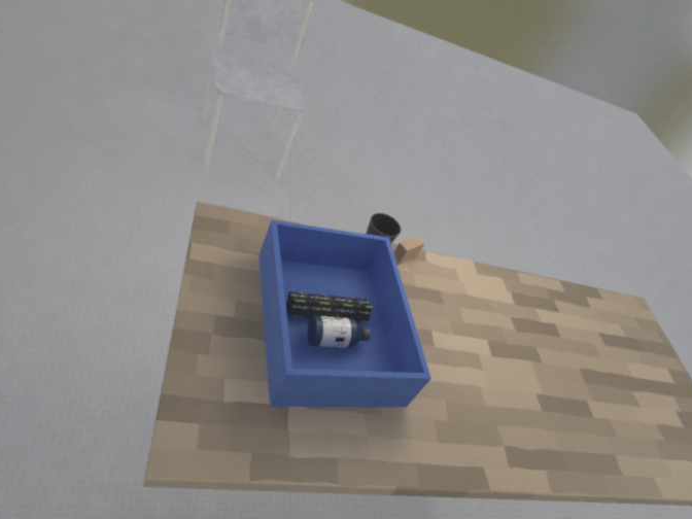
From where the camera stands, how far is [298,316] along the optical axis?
1189 millimetres

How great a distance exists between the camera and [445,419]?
1.139 m

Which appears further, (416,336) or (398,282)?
(398,282)

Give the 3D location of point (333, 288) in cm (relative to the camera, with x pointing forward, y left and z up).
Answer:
(128.6, 3.1, -7.2)

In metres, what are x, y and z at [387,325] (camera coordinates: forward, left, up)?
(1.229, -0.099, -0.157)

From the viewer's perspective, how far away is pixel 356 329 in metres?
1.140

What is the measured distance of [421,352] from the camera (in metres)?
1.085

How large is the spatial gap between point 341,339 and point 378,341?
130 mm

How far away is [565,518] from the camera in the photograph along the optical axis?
205.8 cm

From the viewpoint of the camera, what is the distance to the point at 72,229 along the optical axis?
7.196 feet

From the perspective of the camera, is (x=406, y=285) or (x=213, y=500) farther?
(x=213, y=500)

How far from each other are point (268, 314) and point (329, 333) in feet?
0.441

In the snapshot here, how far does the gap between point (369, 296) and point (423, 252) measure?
11.27 inches

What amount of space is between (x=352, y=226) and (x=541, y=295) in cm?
141.6

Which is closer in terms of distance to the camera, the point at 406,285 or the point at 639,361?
the point at 406,285

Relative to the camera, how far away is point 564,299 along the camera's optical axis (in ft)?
5.279

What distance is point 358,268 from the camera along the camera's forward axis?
135.9 cm
